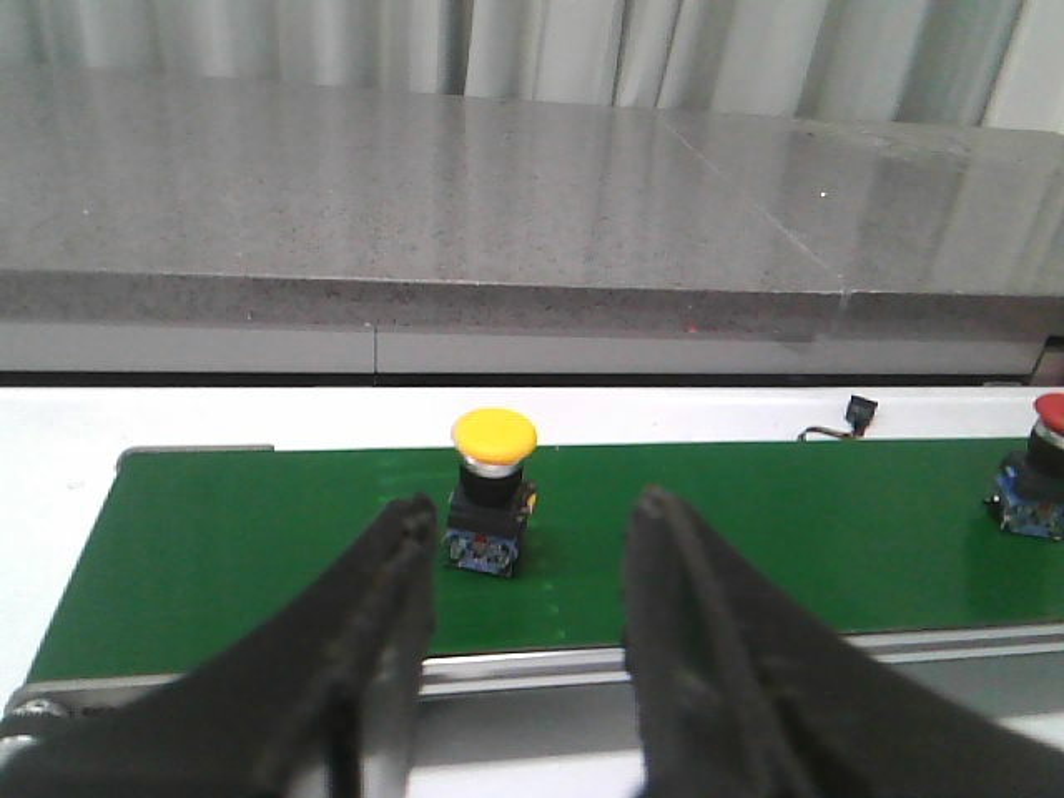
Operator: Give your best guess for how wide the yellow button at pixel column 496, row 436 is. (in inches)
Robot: 1.5 inches.
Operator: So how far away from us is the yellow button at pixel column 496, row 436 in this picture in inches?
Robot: 14.5 inches.
